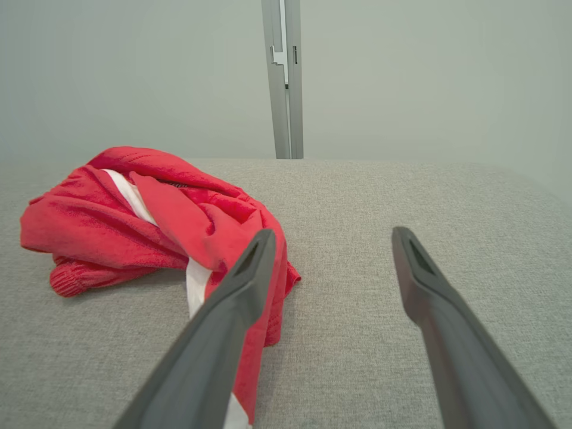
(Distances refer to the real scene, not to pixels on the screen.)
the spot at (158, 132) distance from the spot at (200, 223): 68.0 cm
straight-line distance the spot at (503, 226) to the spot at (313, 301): 23.3 cm
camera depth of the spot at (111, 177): 26.0 cm
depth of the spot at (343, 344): 19.7 cm
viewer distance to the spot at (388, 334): 20.0 cm
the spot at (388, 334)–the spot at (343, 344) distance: 3.3 cm
